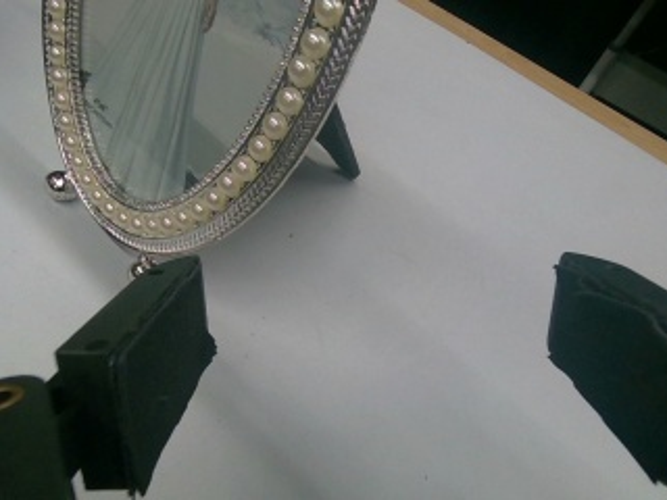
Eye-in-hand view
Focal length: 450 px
Camera-to-surface at x=663, y=67 range?

about 139.5 centimetres

Quick one: depth of the surface at x=432, y=396?

about 16.9 centimetres

Next, the distance between the surface at x=40, y=157 and the surface at x=432, y=396.

about 19.1 centimetres

Estimate how far from the lens the surface at x=238, y=469 is.

about 13.7 centimetres

Depth estimate for the surface at x=434, y=113, please.

about 30.2 centimetres

Kindly provide the distance between the surface at x=620, y=73 and the surface at x=238, y=469.

about 169.5 centimetres

What is the Euclidean distance between the surface at x=663, y=67 and the surface at x=361, y=321?

about 169.8 centimetres

Now determine: the surface at x=361, y=321 or the surface at x=620, y=73, which is farther from the camera?

the surface at x=620, y=73

